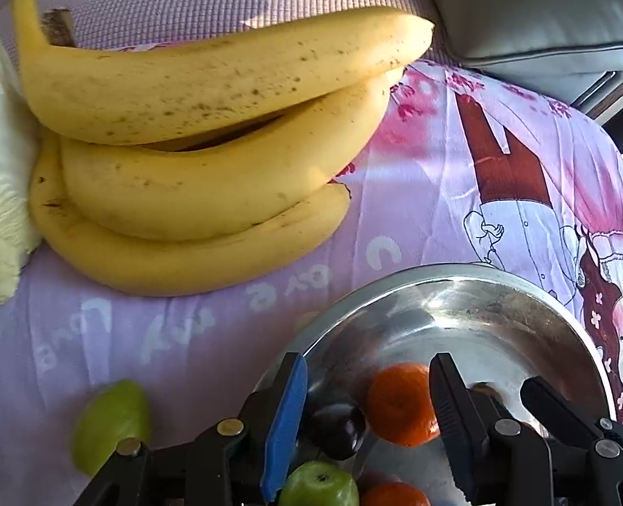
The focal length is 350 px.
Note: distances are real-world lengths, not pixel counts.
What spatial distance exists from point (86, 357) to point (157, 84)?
13.1cm

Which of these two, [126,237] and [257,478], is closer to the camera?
[257,478]

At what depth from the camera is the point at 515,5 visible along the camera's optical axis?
24.2cm

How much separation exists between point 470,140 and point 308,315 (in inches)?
7.18

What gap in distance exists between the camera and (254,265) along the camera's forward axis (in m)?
0.17

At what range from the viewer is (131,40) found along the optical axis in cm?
24.1

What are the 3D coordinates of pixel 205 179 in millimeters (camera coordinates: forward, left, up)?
(128, 41, 28)

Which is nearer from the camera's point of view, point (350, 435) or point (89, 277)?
point (350, 435)

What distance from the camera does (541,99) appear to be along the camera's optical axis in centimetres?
29.5

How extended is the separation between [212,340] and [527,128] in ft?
1.01

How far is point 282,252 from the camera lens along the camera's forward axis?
170 millimetres

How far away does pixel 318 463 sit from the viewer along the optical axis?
0.13 m

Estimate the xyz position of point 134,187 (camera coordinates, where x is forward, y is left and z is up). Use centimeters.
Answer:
(12.0, 6.9, 2.5)

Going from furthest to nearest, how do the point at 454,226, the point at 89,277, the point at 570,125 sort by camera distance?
1. the point at 570,125
2. the point at 454,226
3. the point at 89,277

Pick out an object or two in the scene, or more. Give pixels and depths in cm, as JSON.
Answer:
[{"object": "steel bowl", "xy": [480, 276], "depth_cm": 15.7}, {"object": "orange", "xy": [401, 411], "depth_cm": 13.2}]

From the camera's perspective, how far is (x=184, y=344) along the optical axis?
15.8 cm

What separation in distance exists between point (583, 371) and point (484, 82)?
10.77 inches

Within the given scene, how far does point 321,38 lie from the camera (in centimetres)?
11.2
